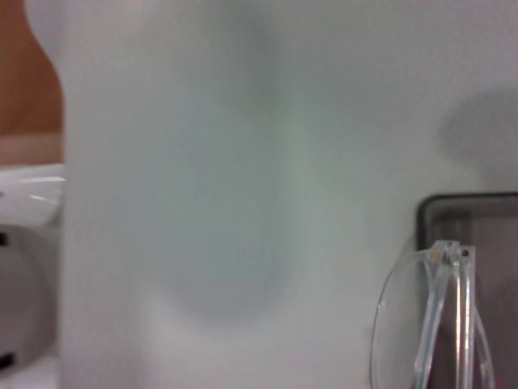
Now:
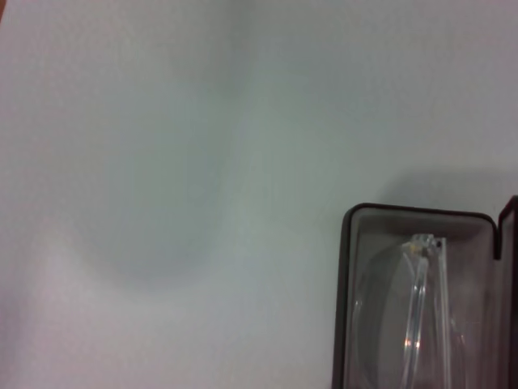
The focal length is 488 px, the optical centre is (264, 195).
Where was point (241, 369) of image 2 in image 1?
[339, 370]
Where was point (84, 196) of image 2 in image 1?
[164, 250]
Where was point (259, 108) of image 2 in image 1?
[296, 131]
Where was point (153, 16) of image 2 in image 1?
[181, 73]
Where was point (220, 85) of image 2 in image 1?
[256, 120]
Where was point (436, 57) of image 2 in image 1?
[452, 36]
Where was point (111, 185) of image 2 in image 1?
[184, 234]
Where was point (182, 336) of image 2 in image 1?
[280, 353]
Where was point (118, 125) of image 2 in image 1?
[176, 180]
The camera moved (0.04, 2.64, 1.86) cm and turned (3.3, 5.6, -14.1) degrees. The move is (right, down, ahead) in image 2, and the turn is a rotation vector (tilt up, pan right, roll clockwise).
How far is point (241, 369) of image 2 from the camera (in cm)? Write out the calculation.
In image 1: (339, 370)
Lens distortion: small
Corrected for the turn = (339, 370) rotated by (-3.3, -5.6, 14.1) degrees = (243, 409)
Shift in y = 409 - 369 = 40 px
Pixels from centre = 409 - 195 = 214 px
Depth = (focal length × move down - pixels from centre × move ahead) / shift = (488 × 2.64 - 214 × 1.86) / 40 = (1288.32 - 398.04) / 40 = 890.28 / 40 = 22.3 cm
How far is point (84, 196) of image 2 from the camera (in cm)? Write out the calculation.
In image 1: (164, 250)
Lens distortion: small
Corrected for the turn = (164, 250) rotated by (-3.3, -5.6, 14.1) degrees = (98, 247)
Shift in y = 247 - 196 = 51 px
Pixels from centre = 247 - 195 = 52 px
Depth = (focal length × move down - pixels from centre × move ahead) / shift = (488 × 2.64 - 52 × 1.86) / 51 = (1288.32 - 96.72) / 51 = 1191.6 / 51 = 23.4 cm
